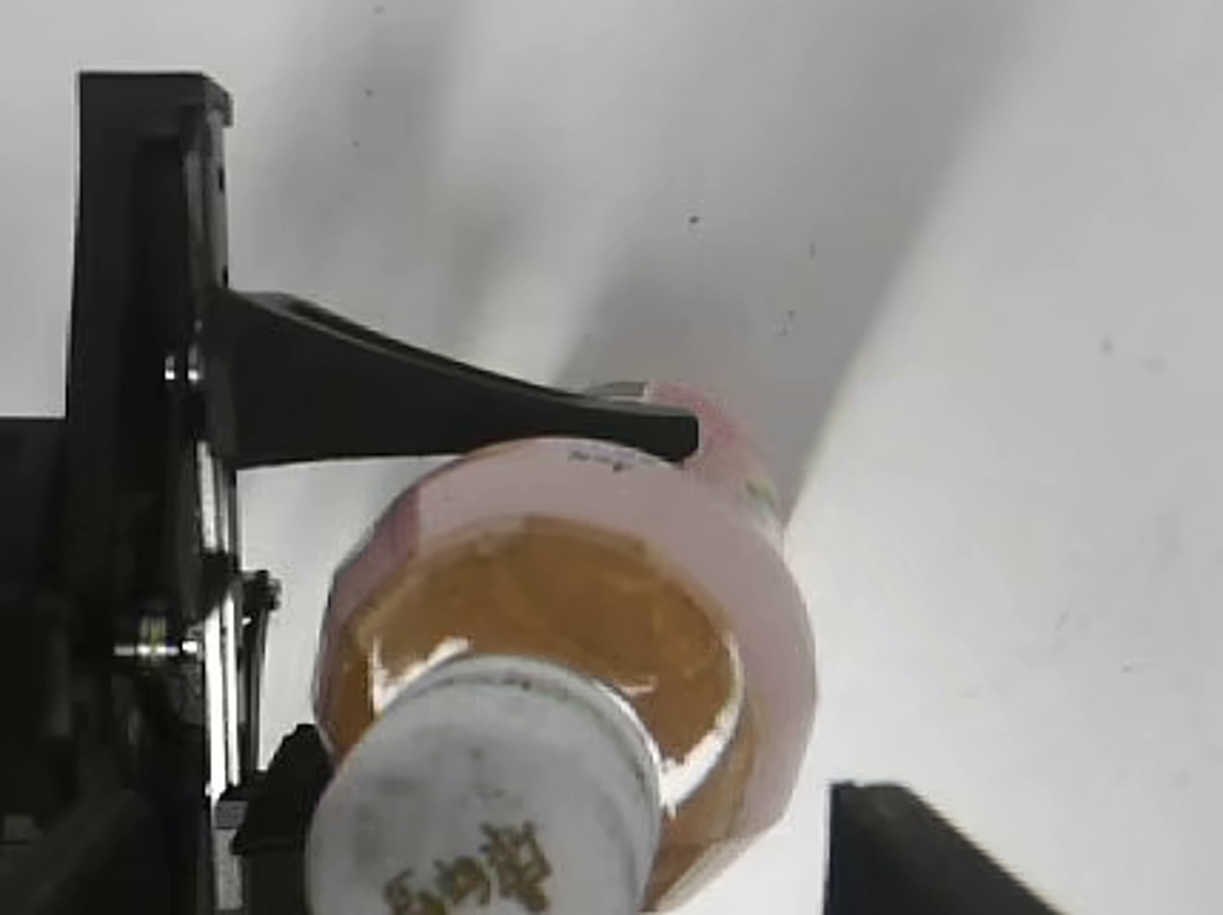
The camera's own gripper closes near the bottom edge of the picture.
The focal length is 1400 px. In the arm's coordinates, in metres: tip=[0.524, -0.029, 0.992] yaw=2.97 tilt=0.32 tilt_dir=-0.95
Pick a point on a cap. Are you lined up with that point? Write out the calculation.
Cap: pixel (480, 848)
Where the gripper would land: (492, 893)
Error right in the picture ≈ 0.001 m
Error up in the picture ≈ 0.007 m
Picture right, in the arm's axes = (cos(yaw), sin(yaw)) = (cos(2.97), sin(2.97)) = (-0.985, 0.171)
Picture up, in the arm's axes = (-sin(yaw), cos(yaw)) = (-0.171, -0.985)
Move = error right × picture right + error up × picture up = 0.001 × (-0.985, 0.171) + 0.007 × (-0.171, -0.985) = (-0.002, -0.007) m
New position = tip + move = (0.524, -0.029) + (-0.002, -0.007) = (0.522, -0.036) m
Length of the move = √((-0.002)² + (-0.007)²) = 0.007 m
Lined up (within 0.02 m)? 0.007 < 0.02, so yes
